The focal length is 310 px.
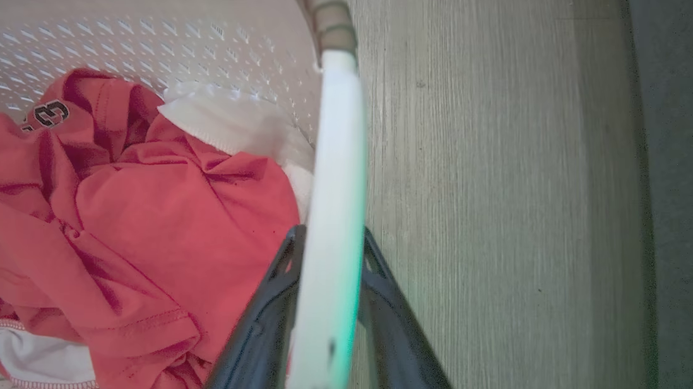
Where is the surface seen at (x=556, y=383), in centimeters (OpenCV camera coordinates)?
(12.1, 10.9, 18.8)

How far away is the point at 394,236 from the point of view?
0.689ft

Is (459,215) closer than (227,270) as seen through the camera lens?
No

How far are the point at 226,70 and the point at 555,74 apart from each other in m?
0.206

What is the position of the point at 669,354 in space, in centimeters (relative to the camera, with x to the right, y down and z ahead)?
(17.9, 8.9, 17.8)

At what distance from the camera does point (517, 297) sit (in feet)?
0.643

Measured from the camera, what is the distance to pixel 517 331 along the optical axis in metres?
0.194

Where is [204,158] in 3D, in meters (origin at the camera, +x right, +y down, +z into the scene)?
(-0.084, -0.021, 0.176)

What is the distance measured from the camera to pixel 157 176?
16.6 centimetres

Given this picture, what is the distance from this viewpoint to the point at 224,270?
0.537ft

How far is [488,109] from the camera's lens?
8.26 inches

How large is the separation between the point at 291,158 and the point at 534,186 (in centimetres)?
15.2

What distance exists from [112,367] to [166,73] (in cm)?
16.5

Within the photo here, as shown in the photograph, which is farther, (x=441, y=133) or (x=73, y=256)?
(x=441, y=133)

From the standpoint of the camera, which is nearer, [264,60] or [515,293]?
[264,60]

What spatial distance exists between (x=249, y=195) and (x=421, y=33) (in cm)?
16.7

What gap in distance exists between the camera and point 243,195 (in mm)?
172

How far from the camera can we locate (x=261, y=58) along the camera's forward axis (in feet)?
0.479

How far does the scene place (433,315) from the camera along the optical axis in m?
0.202

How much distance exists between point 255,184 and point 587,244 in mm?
200

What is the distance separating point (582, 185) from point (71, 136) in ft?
1.022
